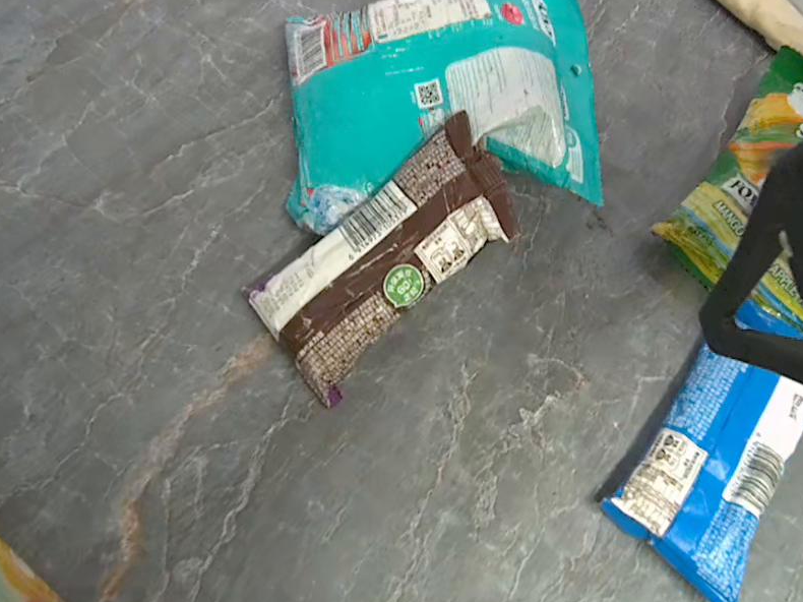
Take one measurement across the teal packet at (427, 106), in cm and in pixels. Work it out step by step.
True size ≈ 14.6 cm
Edge pixels: (295, 120), (592, 90)
Apparent size = √((592 − 295)² + (120 − 90)²) = 299 px
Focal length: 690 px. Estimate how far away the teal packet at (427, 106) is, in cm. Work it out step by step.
Depth = focal length × true size / apparent size = 690 × 14.6 / 299 = 33.7 cm
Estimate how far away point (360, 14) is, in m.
0.339
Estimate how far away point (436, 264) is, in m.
0.284
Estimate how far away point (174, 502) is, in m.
0.268
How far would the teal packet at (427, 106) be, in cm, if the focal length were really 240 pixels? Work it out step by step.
Depth = focal length × true size / apparent size = 240 × 14.6 / 299 = 11.7 cm
